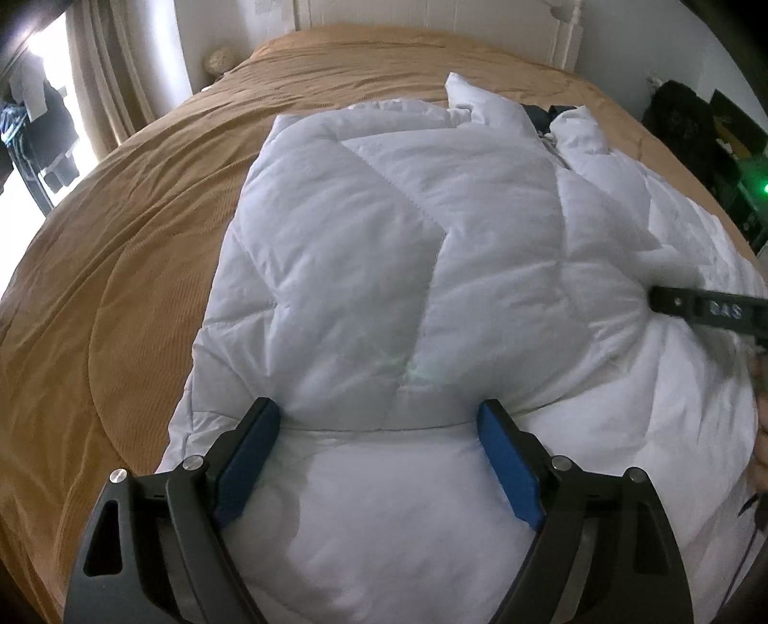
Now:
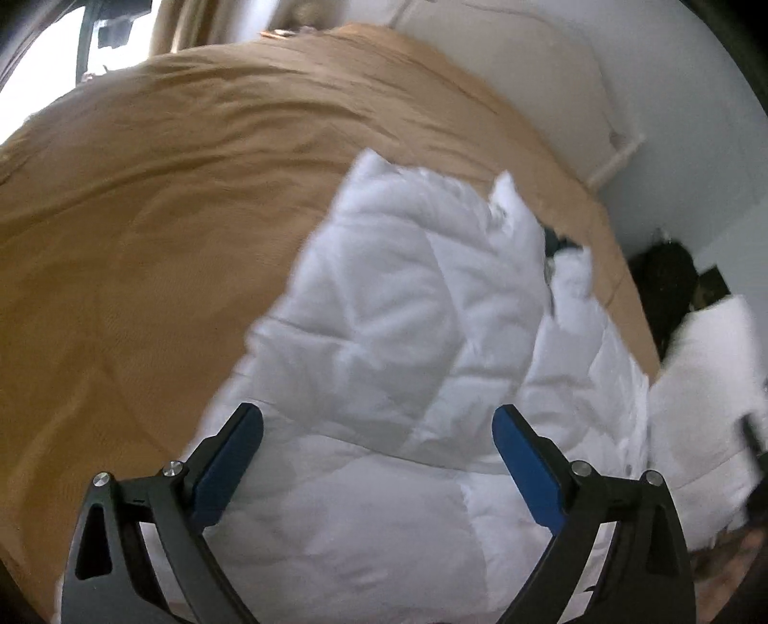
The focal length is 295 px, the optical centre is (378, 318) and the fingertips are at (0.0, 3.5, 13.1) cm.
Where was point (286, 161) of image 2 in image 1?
[215, 177]
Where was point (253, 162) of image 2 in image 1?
[185, 195]
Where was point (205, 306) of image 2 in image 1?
[162, 337]
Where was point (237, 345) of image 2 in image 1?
[189, 362]
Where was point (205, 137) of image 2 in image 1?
[143, 201]
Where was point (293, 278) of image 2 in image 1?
[216, 272]
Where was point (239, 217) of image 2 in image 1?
[182, 246]
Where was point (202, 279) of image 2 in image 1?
[156, 315]
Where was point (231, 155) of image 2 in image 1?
[166, 202]
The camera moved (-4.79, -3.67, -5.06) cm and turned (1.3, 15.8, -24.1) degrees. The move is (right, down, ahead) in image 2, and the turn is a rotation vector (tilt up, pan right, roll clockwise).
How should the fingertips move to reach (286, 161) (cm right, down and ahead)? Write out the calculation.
In image 1: (215, 177)
Lens distortion: too large to triangulate
Depth ~ 21.9 cm
Right of the camera ~ -7.9 cm
Down from the camera ~ -13.5 cm
From the fingertips = (right, down, depth) - fingertips = (-7.9, -13.5, 21.9) - (0.0, 3.5, 13.1) = (-7.9, -17.0, 8.8) cm
Between the fingers? no
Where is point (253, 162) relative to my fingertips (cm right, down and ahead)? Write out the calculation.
In image 1: (185, 195)
Lens distortion: too large to triangulate
Depth ~ 20.3 cm
Right of the camera ~ -10.3 cm
Down from the camera ~ -12.9 cm
From the fingertips = (right, down, depth) - fingertips = (-10.3, -12.9, 20.3) - (0.0, 3.5, 13.1) = (-10.3, -16.4, 7.2) cm
Between the fingers? no
